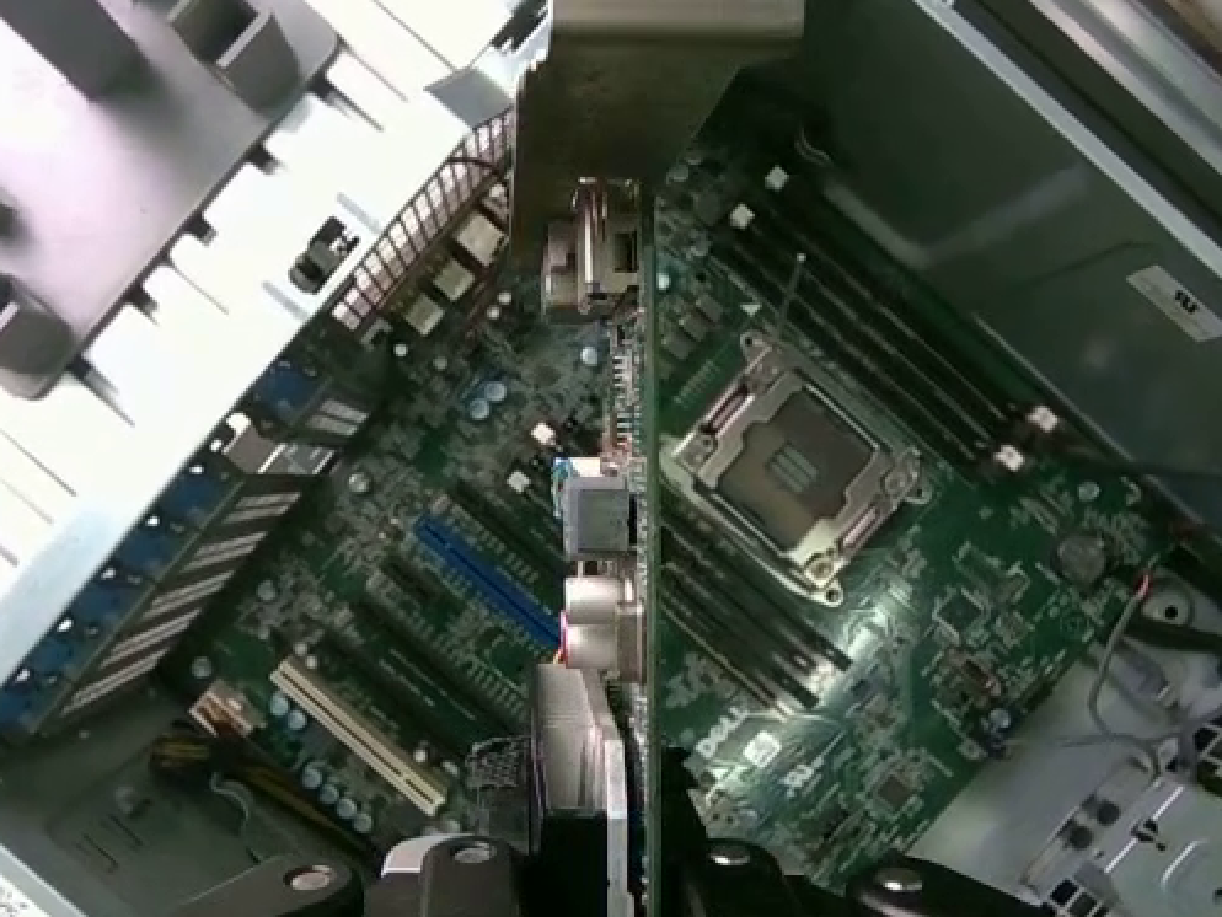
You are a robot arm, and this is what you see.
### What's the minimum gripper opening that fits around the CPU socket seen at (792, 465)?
82 mm.

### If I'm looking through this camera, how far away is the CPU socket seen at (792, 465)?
392 mm.

